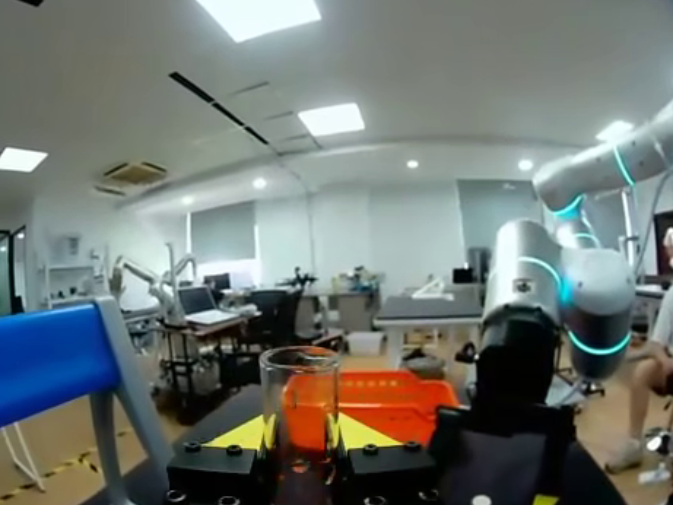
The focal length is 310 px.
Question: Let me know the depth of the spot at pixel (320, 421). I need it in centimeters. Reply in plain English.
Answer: The z-distance from the camera to the spot at pixel (320, 421) is 9 cm.

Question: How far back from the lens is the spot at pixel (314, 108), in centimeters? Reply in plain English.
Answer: Along the camera's viewing axis, the spot at pixel (314, 108) is 282 cm out.

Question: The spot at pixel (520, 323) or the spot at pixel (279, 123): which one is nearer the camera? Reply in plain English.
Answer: Between the spot at pixel (520, 323) and the spot at pixel (279, 123), the lens is nearest to the spot at pixel (520, 323).

